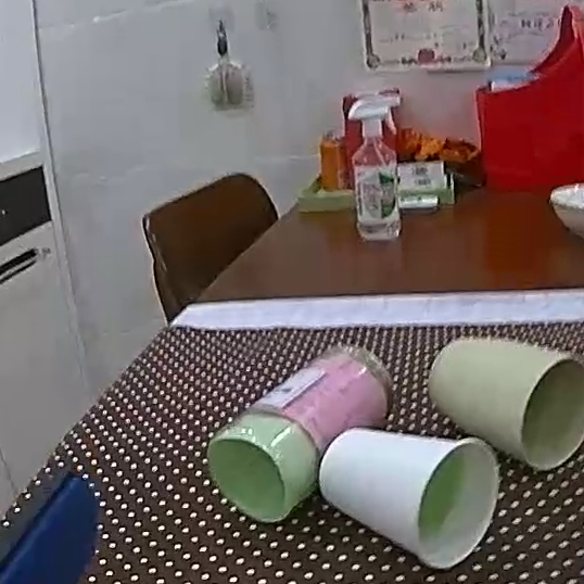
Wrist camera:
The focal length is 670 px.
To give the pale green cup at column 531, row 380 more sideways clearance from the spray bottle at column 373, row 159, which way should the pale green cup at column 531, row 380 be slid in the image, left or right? right
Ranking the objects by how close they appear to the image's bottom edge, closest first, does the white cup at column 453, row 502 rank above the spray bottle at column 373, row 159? yes
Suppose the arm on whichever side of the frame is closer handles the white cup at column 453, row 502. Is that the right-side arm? yes
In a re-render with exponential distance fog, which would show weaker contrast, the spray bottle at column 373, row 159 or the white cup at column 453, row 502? the spray bottle
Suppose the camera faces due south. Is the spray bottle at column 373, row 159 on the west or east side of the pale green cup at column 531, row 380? east
